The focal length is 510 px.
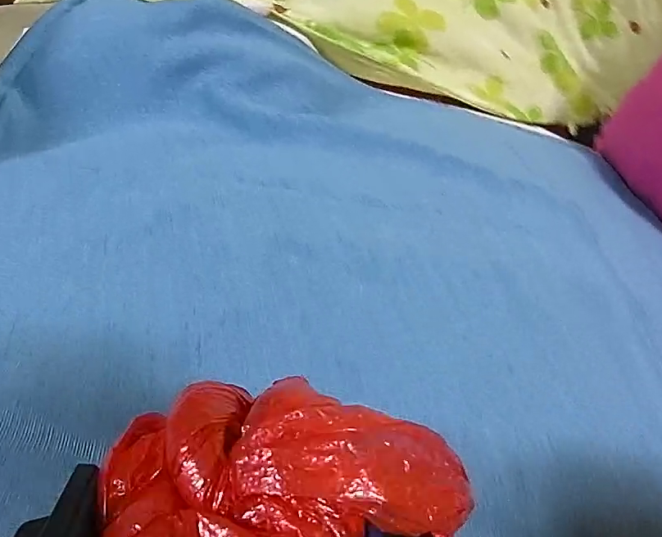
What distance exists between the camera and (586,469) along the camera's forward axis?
19.2 centimetres

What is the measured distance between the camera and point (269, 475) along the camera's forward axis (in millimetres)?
87

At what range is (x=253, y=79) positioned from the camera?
0.43 meters

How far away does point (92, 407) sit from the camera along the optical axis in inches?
6.72

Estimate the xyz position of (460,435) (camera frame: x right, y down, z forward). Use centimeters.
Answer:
(5.5, 6.6, 19.5)

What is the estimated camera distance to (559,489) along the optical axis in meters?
0.18

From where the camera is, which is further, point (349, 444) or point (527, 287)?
point (527, 287)

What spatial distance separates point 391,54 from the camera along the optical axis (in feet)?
2.12

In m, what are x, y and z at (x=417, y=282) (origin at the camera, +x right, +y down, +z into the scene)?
(0.046, 0.006, 0.268)

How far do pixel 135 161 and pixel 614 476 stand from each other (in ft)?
1.13

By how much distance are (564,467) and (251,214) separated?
0.21m

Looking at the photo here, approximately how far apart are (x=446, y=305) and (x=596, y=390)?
93 millimetres

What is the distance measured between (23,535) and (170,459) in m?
0.03

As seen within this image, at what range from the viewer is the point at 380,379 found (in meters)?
0.21

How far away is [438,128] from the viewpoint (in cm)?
48.4

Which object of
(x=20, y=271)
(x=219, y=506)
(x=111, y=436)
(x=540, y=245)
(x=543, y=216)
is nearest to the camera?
(x=219, y=506)

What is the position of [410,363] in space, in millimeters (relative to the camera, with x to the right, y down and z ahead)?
(36, 41, 221)

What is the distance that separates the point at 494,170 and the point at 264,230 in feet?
0.77

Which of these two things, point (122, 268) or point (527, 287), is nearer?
point (122, 268)

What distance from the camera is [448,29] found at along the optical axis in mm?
663

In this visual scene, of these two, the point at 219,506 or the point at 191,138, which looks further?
the point at 191,138

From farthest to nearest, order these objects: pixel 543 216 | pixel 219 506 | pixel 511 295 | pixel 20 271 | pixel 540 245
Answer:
pixel 543 216 > pixel 540 245 > pixel 511 295 > pixel 20 271 > pixel 219 506

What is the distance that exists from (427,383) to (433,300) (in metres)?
0.06
